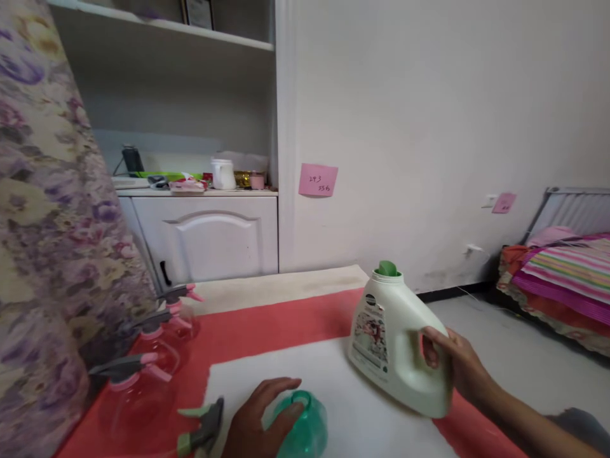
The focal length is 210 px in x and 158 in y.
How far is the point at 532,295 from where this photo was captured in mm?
1098

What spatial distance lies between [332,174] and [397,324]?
0.616m

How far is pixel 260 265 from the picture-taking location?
0.841 m

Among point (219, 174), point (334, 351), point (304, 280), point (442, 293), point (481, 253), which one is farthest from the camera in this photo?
point (442, 293)

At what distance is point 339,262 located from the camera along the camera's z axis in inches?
37.38

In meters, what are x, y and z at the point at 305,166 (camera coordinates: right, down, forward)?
(0.001, -0.283, 0.704)

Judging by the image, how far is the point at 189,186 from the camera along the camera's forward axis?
2.080 ft

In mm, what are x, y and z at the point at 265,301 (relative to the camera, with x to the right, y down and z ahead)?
(-128, 314, 689)

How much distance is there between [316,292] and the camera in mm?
724

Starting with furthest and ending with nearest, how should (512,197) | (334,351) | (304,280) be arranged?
(512,197) → (304,280) → (334,351)

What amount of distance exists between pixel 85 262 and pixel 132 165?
1.775 feet

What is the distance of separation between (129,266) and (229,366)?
1.376 feet

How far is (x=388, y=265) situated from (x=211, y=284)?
2.069ft

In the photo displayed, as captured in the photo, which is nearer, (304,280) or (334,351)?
(334,351)

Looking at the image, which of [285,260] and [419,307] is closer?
[419,307]

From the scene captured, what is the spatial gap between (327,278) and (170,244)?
573 millimetres

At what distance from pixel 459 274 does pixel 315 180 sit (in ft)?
4.124

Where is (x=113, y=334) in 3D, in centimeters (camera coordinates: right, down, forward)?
(-52.9, 38.9, 60.6)

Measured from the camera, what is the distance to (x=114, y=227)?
53.1 centimetres

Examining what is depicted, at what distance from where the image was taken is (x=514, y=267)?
3.674ft

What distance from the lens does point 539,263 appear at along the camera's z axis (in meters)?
1.023

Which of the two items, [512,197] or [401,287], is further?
[512,197]

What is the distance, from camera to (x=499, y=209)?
1.097m
